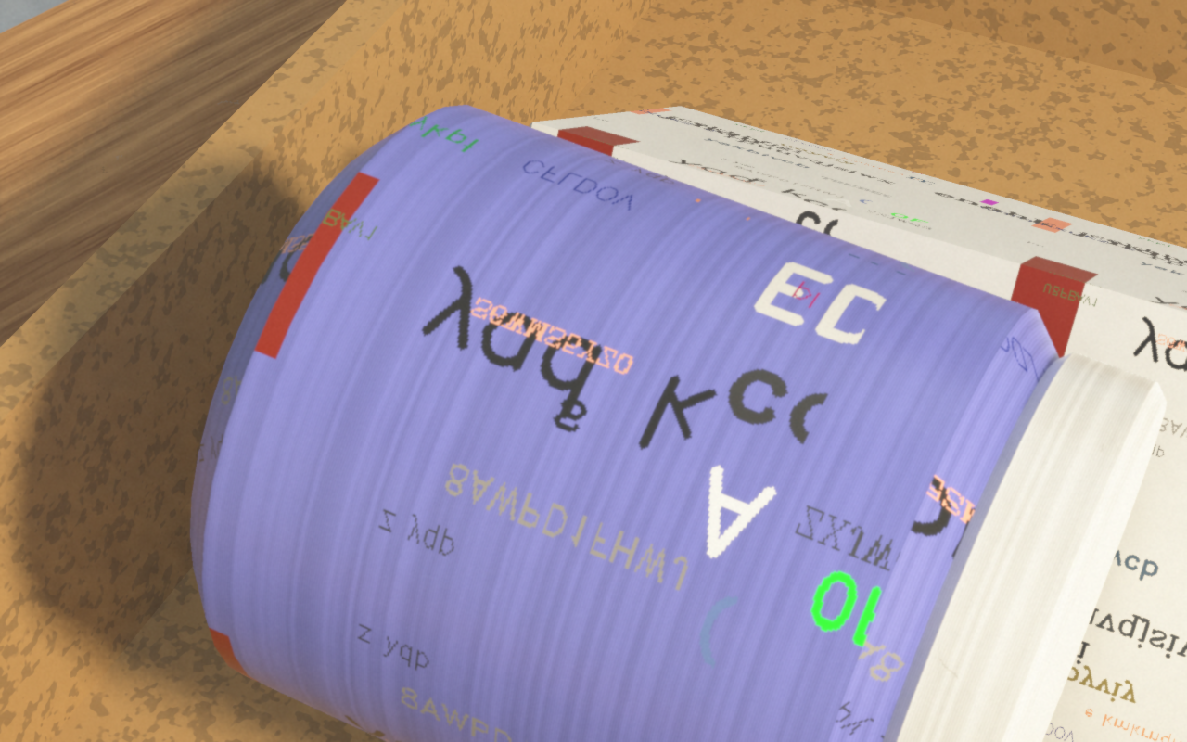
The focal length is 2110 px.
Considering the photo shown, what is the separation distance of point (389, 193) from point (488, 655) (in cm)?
6.1

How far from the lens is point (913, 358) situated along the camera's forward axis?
0.837ft

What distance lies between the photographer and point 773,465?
24.8 cm

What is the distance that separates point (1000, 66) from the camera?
518 millimetres

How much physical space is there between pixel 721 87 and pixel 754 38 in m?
0.022

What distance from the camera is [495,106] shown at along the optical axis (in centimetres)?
47.0

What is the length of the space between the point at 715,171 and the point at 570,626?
0.348 feet

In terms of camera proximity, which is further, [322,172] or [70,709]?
[322,172]

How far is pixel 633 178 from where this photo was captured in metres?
0.283

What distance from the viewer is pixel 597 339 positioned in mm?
257

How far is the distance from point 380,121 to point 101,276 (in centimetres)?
8.3

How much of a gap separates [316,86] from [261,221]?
28 millimetres

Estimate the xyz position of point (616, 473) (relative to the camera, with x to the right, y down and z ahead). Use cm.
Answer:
(0.3, 1.2, 25.1)

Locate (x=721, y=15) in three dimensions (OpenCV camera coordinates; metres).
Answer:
(0.032, -0.090, 0.535)

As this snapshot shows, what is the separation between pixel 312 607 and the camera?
0.268 metres

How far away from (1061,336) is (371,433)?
0.369 feet

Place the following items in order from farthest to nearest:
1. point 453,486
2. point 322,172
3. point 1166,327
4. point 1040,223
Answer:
point 322,172 → point 1040,223 → point 1166,327 → point 453,486

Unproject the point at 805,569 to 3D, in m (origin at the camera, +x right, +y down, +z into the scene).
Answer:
(0.025, 0.023, 0.244)

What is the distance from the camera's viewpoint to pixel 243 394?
0.869ft

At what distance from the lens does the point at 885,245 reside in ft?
1.059

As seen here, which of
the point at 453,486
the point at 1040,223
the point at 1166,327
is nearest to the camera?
the point at 453,486

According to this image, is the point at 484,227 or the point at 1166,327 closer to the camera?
the point at 484,227

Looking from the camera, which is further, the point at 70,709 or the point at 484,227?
the point at 70,709
